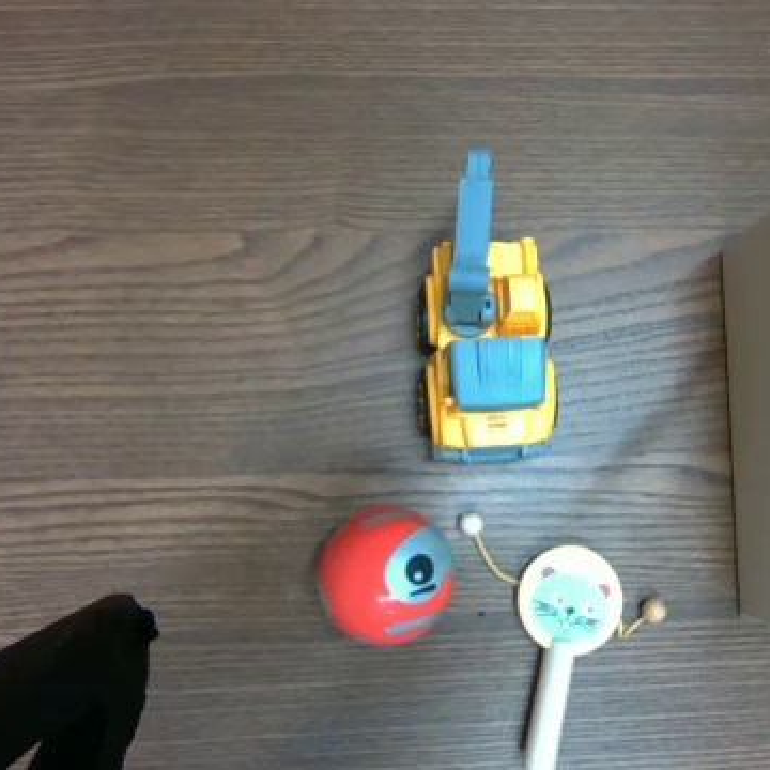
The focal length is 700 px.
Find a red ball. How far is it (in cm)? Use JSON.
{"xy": [383, 578], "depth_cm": 27.7}
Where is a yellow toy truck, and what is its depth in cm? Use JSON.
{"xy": [486, 351], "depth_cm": 28.4}
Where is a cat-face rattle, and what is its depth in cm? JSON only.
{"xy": [565, 610], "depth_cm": 32.8}
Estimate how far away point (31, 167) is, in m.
0.348
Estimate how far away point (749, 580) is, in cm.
33.5
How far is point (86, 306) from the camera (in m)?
0.340
